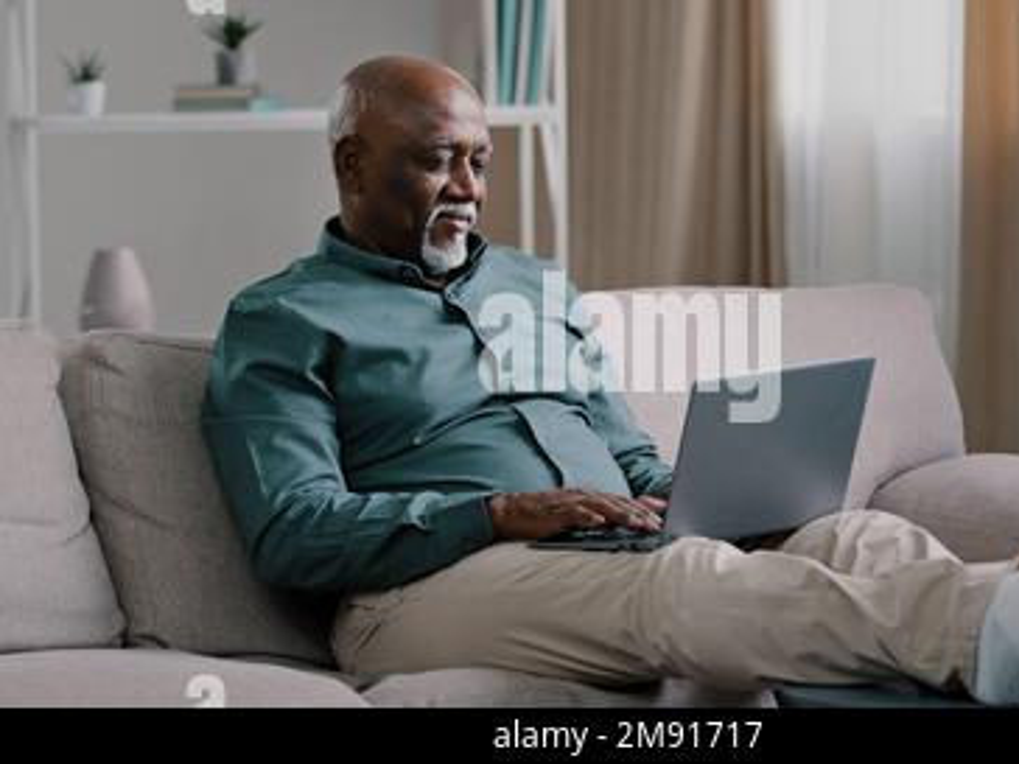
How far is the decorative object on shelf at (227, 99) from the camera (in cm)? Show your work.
Endpoints: (172, 99), (280, 99)
Physical size ≈ 19.9 cm
Apparent size = 280 - 172 = 108 px
Focal length ≈ 3940 px
Depth = focal length × physical size / apparent size = 3940 × 19.9 / 108 = 726.0 cm
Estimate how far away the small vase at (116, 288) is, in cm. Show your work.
Endpoints: (117, 246), (117, 331)
Physical size ≈ 15.0 cm
Apparent size = 331 - 246 = 85 px
Depth = focal length × physical size / apparent size = 3940 × 15.0 / 85 = 695.3 cm
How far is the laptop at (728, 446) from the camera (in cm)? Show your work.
Endpoints: (535, 544), (847, 494)
Physical size ≈ 32.5 cm
Apparent size = √((847 - 535)² + (544 - 494)²) = 316 px
Depth = focal length × physical size / apparent size = 3940 × 32.5 / 316 = 405.2 cm
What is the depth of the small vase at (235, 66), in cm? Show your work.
Endpoints: (214, 65), (255, 65)
Physical size ≈ 7.8 cm
Apparent size = 255 - 214 = 41 px
Depth = focal length × physical size / apparent size = 3940 × 7.8 / 41 = 749.6 cm
